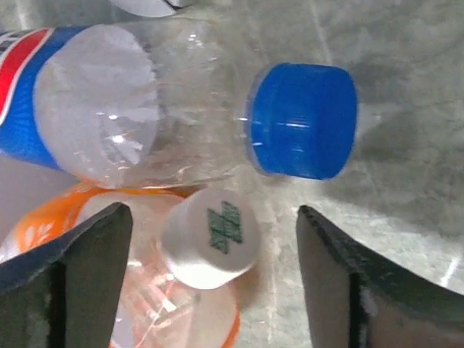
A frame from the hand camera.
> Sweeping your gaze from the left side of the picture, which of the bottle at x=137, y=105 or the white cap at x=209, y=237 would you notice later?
the white cap
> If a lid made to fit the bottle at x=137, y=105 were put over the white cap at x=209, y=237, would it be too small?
no
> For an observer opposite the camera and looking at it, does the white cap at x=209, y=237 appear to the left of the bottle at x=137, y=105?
yes
